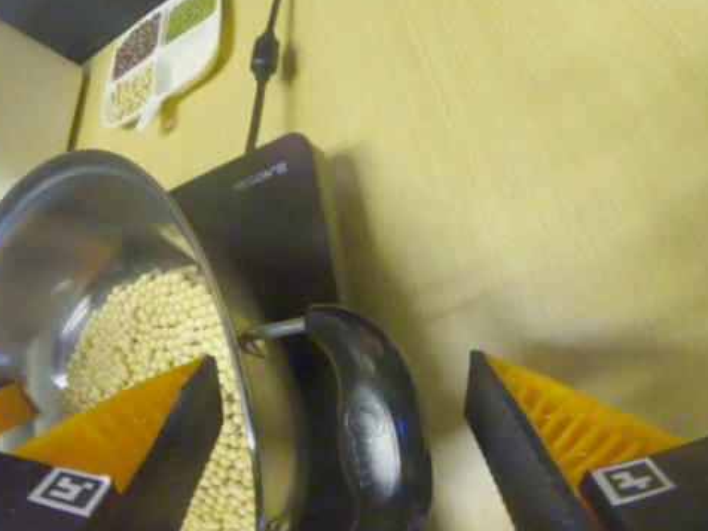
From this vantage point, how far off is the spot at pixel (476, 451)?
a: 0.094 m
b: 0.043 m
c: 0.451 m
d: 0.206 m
d
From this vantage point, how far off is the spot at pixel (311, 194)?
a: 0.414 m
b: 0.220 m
b
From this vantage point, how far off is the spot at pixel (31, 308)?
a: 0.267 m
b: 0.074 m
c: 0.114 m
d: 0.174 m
a
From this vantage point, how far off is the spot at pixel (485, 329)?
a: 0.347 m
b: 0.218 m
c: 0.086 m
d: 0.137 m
b
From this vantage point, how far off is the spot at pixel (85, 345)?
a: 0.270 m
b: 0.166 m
a
